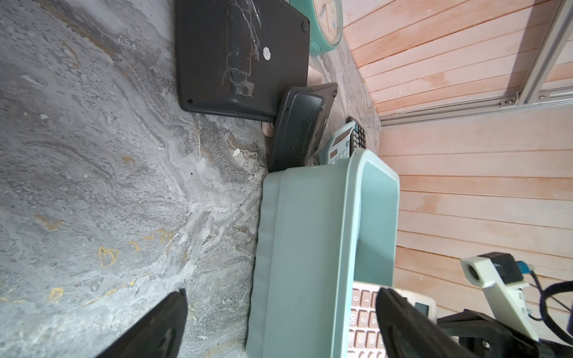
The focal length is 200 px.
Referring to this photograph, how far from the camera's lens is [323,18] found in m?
0.321

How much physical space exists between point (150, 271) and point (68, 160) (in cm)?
10.4

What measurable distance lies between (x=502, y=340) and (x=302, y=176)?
28.6 cm

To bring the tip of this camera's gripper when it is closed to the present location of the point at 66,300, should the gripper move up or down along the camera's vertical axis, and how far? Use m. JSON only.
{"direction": "down", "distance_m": 0.028}

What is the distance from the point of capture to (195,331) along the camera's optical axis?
8.65 inches

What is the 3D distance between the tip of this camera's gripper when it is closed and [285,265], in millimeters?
153

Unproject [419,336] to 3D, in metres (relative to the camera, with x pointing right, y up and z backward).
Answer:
(0.044, -0.046, -0.064)

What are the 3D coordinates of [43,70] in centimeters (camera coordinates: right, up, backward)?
(-15.5, 6.9, -13.1)

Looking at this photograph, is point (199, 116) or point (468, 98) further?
point (468, 98)

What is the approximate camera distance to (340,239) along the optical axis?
191 millimetres

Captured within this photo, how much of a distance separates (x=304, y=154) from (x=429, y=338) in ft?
0.790

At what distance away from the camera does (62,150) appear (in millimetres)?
139

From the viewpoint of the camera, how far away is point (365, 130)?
622 mm

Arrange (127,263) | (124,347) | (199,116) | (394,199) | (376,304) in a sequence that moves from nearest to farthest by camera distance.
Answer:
(124,347) → (376,304) → (127,263) → (199,116) → (394,199)

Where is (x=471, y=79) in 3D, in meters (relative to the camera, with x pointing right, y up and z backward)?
(0.537, 0.275, -0.566)

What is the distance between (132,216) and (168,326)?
0.427 ft

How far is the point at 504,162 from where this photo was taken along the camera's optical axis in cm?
57.5

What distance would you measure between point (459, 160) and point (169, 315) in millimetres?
837

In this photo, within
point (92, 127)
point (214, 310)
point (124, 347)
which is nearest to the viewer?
point (124, 347)

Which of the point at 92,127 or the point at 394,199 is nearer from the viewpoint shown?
the point at 92,127

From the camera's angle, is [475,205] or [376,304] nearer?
[376,304]

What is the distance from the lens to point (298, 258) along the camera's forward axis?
0.230m

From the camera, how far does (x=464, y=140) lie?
0.639 m

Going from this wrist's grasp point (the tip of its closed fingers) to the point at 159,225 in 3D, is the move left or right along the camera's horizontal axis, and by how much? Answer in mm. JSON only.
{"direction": "left", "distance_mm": 114}

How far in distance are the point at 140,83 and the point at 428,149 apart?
0.819 meters

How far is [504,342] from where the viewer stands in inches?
8.93

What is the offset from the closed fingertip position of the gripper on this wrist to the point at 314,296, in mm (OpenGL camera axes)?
(35, -61, -115)
